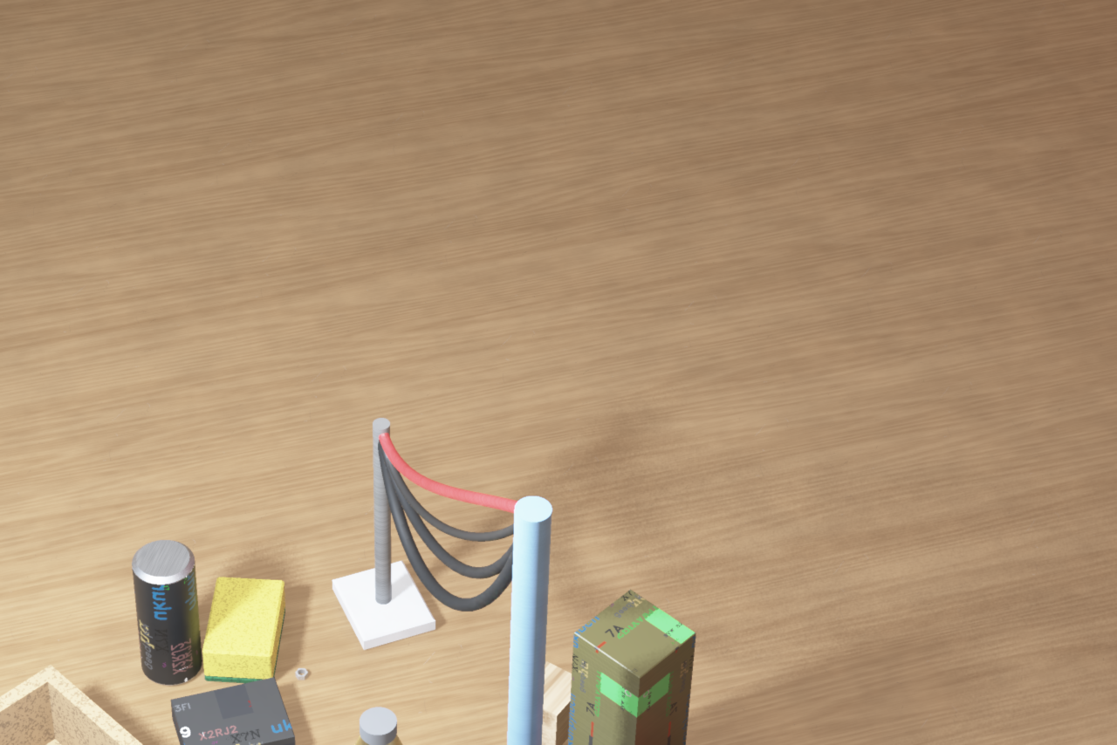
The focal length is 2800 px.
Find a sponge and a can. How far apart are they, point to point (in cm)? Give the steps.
Sponge: pixel (243, 630), depth: about 244.4 cm
Can: pixel (167, 611), depth: about 237.9 cm
Offset in the image plane: about 6.1 cm
Depth offset = 244.4 - 237.9 = 6.5 cm
Distance = sqrt(offset in the image plane^2 + depth offset^2) = sqrt(6.1^2 + 6.5^2) = 8.9 cm
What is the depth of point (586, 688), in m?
2.274
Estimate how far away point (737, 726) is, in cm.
243.1
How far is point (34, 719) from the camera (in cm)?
235.6
